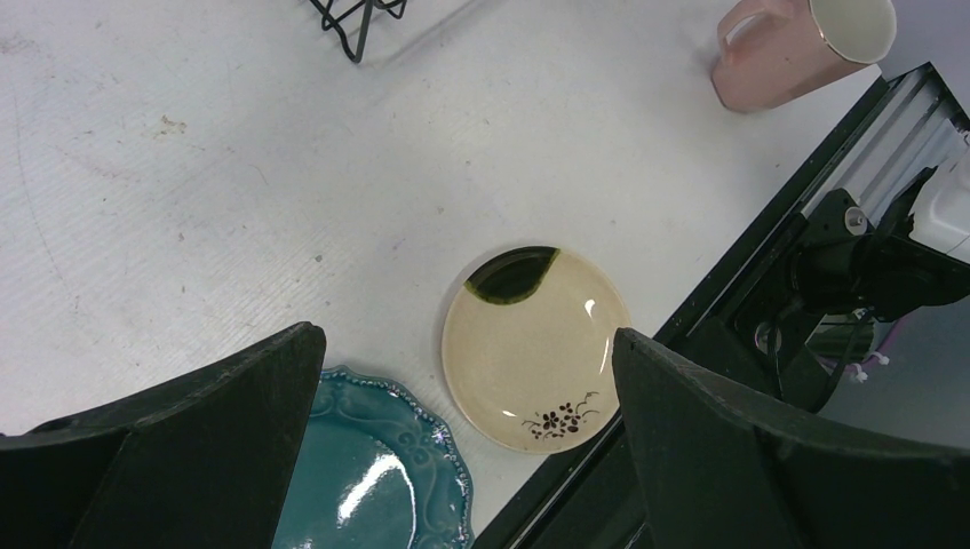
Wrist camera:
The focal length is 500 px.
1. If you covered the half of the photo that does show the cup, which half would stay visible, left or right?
Left.
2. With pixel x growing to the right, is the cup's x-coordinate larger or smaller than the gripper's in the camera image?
Larger.
